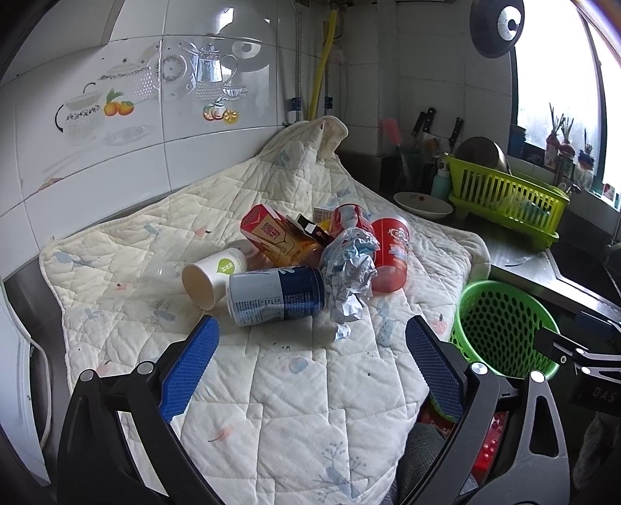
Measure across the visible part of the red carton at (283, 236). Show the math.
True span: about 6.6 cm
Edge pixels: (266, 257), (294, 223)
Apparent span = sqrt((294 - 266)^2 + (257 - 223)^2) = 44 px
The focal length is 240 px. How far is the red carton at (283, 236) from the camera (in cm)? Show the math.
Depth = focal length * true span / apparent span = 240 * 6.6 / 44 = 36.0 cm
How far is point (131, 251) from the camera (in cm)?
36.8
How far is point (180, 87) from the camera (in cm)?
35.6
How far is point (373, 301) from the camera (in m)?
0.329
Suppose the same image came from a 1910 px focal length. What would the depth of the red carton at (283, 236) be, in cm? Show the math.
Depth = focal length * true span / apparent span = 1910 * 6.6 / 44 = 286.5 cm
